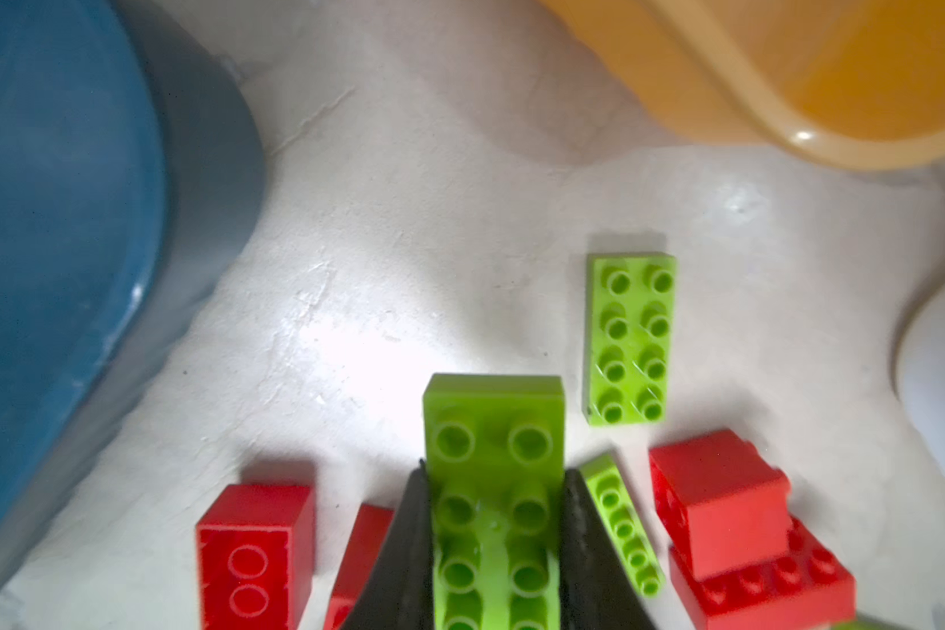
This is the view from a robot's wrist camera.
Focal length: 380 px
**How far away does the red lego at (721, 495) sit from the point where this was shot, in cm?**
~14.5 cm

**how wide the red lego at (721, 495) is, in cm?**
~5.2 cm

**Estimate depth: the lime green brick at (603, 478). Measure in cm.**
~16.2 cm

